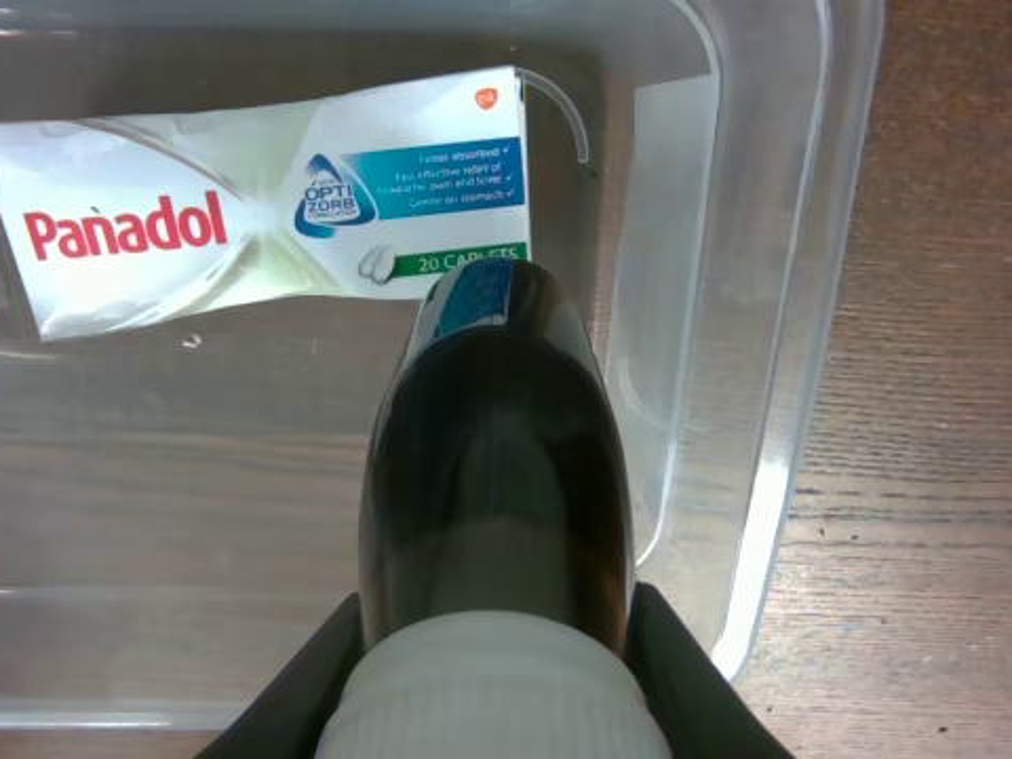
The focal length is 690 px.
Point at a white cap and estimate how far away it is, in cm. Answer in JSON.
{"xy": [488, 684], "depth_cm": 5.8}
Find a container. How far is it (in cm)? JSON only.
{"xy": [81, 498], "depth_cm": 21.9}
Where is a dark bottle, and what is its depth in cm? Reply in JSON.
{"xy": [498, 507], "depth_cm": 7.6}
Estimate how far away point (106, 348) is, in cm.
20.2
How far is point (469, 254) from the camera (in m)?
0.157
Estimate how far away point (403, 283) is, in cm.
16.1
